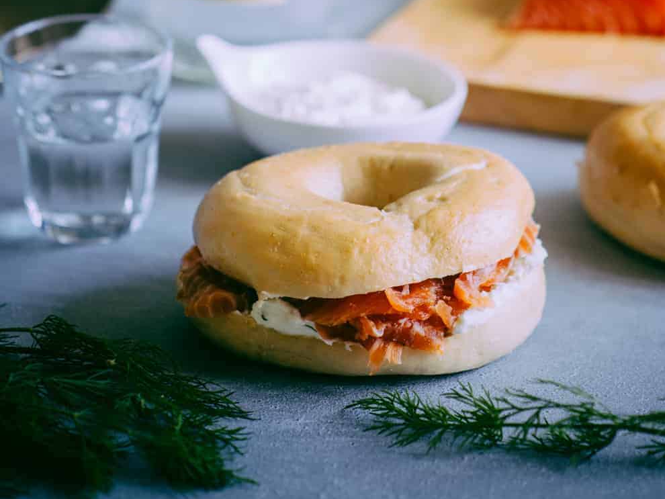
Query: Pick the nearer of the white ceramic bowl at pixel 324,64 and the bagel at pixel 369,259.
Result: the bagel
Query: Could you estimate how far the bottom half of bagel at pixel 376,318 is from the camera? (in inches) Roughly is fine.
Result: 24in
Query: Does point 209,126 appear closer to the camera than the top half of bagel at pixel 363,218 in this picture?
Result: nope
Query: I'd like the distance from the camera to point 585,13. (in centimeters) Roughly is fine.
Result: 87cm
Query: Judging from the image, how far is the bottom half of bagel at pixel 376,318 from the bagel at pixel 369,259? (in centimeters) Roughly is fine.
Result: 2cm
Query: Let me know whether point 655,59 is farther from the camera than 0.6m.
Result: yep
